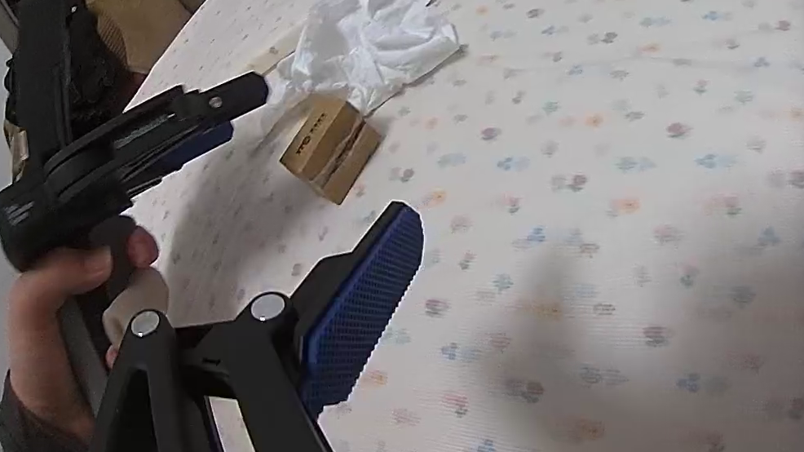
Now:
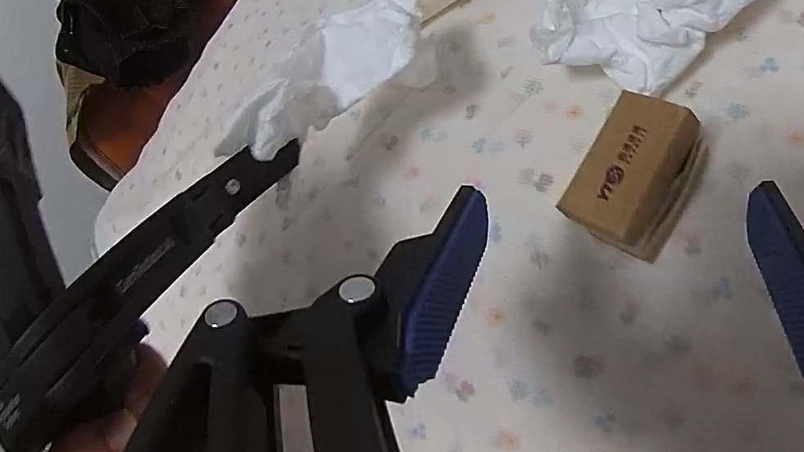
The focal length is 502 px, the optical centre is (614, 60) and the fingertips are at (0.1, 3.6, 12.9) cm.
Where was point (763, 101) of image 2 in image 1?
[419, 103]
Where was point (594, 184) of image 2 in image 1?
[296, 146]
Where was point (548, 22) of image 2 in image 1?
[302, 66]
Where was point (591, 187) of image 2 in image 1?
[294, 148]
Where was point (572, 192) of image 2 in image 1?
[287, 152]
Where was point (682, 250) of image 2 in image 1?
[355, 194]
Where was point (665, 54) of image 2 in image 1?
[374, 87]
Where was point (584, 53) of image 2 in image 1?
[326, 86]
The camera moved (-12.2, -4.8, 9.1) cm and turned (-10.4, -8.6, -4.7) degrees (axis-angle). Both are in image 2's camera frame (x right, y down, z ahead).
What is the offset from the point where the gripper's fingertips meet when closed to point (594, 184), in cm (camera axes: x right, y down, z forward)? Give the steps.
Same point in image 1: (296, 146)
Lens distortion: too large to triangulate
Depth by eye ~ 14.8 cm
Right of the camera = (x - centre x) * depth / focal length = (594 - 614) * 14.8 / 502 = -0.6 cm
Down from the camera = (y - centre y) * depth / focal length = (184 - 60) * 14.8 / 502 = 3.7 cm
Offset = (right, down, depth) - fingertips = (-0.6, 3.7, 14.8) - (0.1, 3.6, 12.9) = (-0.7, 0.1, 1.9) cm
Between the fingers? no
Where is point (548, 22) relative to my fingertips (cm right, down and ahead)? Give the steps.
Same point in image 1: (302, 66)
Lens distortion: too large to triangulate
Depth by eye ~ 19.8 cm
Right of the camera = (x - centre x) * depth / focal length = (548 - 614) * 19.8 / 502 = -2.6 cm
Down from the camera = (y - centre y) * depth / focal length = (22 - 60) * 19.8 / 502 = -1.5 cm
Offset = (right, down, depth) - fingertips = (-2.6, -1.5, 19.8) - (0.1, 3.6, 12.9) = (-2.7, -5.1, 6.9) cm
Between the fingers? no
